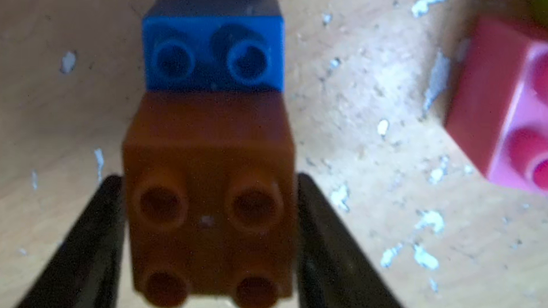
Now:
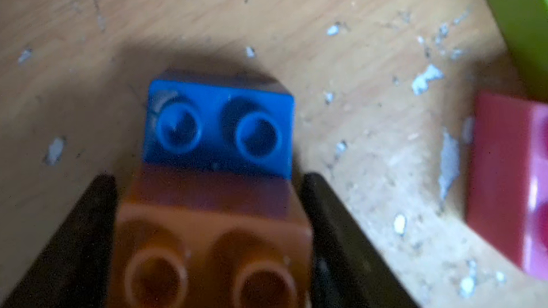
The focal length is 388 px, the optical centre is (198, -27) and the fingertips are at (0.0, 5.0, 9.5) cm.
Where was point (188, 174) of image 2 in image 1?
[187, 97]
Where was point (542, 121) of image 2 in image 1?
[536, 58]
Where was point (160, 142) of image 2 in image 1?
[158, 75]
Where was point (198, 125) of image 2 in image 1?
[191, 58]
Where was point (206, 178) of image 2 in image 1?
[203, 101]
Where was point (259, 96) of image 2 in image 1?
[252, 23]
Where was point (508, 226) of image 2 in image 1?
[481, 140]
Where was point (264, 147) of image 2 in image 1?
[256, 70]
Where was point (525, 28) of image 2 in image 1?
out of view
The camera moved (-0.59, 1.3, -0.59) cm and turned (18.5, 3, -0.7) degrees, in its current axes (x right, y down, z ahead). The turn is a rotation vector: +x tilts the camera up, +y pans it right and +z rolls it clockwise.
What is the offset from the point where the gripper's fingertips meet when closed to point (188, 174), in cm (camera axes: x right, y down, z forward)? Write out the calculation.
Same point in image 1: (187, 97)
Lens distortion: small
Corrected for the turn = (187, 97) rotated by (-18.5, -3, 0.7) degrees = (160, 258)
Shift in y = 258 - 174 = 84 px
Pixels from centre = 258 - (-27) = 285 px
Depth = (focal length * move down - pixels from centre * move ahead) / shift = (388 * 1.3 - 285 * (-0.59)) / 84 = (504.4 - (-168.15)) / 84 = 672.55 / 84 = 8.0 cm
Right of the camera: about -0.2 cm
Down from the camera: about 3.9 cm
Offset = (right, down, depth) - fingertips = (-0.2, 3.9, 8.0) - (0.0, 5.0, 9.5) = (-0.2, -1.1, -1.5) cm
Between the fingers? maybe
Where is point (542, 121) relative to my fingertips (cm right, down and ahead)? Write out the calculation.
Same point in image 1: (536, 58)
Lens distortion: small
Corrected for the turn = (536, 58) rotated by (-18.5, -3, 0.7) degrees = (542, 202)
Shift in y = 202 - 121 = 81 px
Pixels from centre = 202 - (-27) = 229 px
Depth = (focal length * move down - pixels from centre * move ahead) / shift = (388 * 1.3 - 229 * (-0.59)) / 81 = (504.4 - (-135.11)) / 81 = 639.51 / 81 = 7.9 cm
Right of the camera: about 7.0 cm
Down from the camera: about 2.8 cm
Offset = (right, down, depth) - fingertips = (7.0, 2.8, 7.9) - (0.0, 5.0, 9.5) = (7.0, -2.2, -1.6) cm
Between the fingers? no
